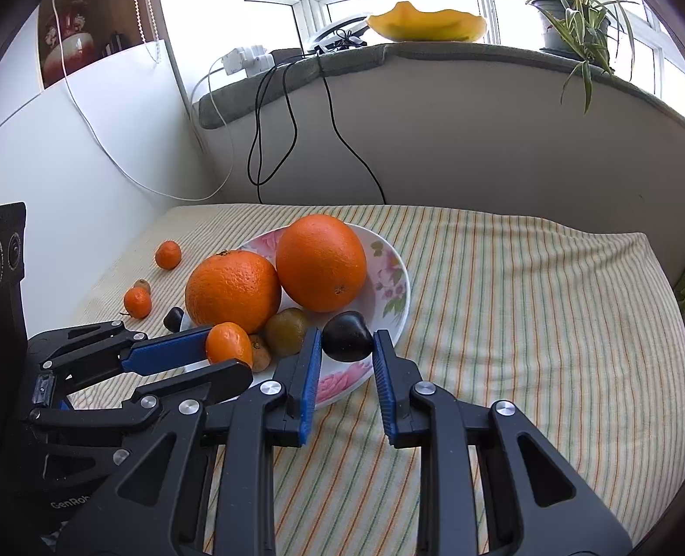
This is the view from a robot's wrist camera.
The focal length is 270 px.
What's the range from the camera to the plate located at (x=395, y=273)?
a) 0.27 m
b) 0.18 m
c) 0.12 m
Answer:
b
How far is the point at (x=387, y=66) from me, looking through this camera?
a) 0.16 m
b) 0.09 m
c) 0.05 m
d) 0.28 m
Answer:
d
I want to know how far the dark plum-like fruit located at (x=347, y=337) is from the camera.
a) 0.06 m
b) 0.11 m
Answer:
b
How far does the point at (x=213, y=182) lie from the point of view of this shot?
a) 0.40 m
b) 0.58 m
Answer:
b
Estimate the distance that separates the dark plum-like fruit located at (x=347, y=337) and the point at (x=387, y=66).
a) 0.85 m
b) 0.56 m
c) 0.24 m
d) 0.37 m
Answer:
d
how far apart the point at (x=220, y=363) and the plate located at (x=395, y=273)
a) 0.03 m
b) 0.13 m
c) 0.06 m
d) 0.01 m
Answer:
b
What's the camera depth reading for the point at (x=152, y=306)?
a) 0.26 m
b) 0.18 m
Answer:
a
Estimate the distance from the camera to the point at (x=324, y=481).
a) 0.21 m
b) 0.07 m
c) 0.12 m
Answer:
c
